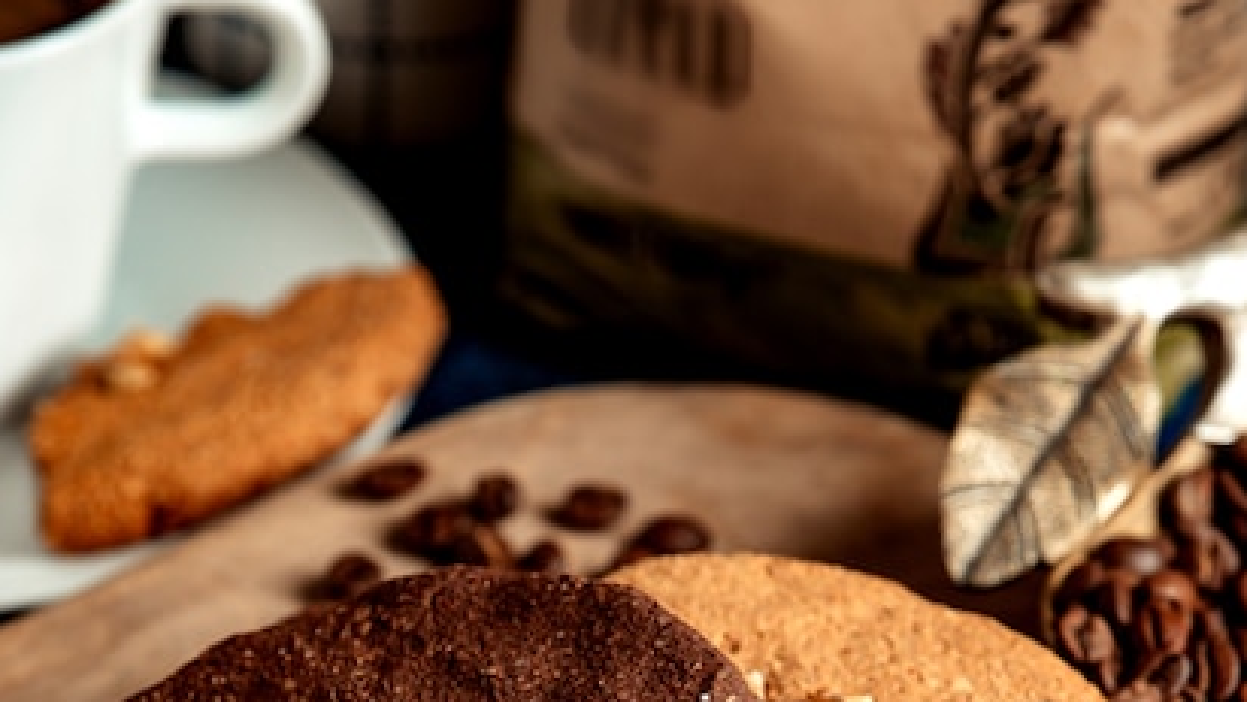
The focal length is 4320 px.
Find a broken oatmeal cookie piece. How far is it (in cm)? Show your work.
Location: (228, 406)
Endpoints: (40, 494), (440, 304)
Apparent span = √((440 - 40)² + (494 - 304)²) = 443 px
True span ≈ 7.2 cm
Depth = focal length × true span / apparent span = 4320 × 7.2 / 443 = 70.2 cm
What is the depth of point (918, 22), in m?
0.704
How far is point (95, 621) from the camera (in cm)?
66.5
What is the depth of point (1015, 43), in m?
0.704
